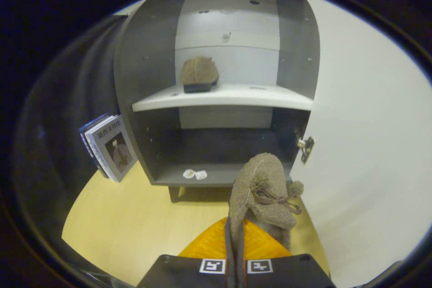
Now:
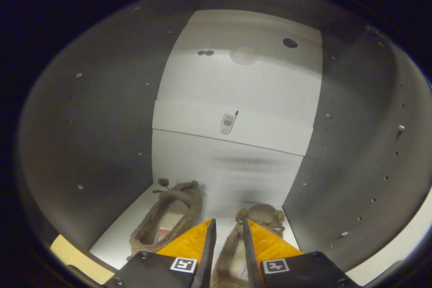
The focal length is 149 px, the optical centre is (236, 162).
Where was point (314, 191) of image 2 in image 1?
[288, 61]
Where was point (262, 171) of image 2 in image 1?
[253, 62]
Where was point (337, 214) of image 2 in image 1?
[301, 59]
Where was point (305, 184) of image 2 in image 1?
[283, 63]
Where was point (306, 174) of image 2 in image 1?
[282, 58]
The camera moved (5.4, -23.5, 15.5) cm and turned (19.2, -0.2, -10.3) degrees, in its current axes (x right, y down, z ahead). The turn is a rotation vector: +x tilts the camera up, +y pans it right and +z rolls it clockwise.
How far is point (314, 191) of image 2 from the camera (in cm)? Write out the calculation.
Match in image 1: (288, 61)
Lens distortion: too large to triangulate
Depth ≈ 23.5 cm
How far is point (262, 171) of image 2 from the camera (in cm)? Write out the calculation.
Match in image 1: (253, 62)
Lens distortion: too large to triangulate
Depth ≈ 32.0 cm
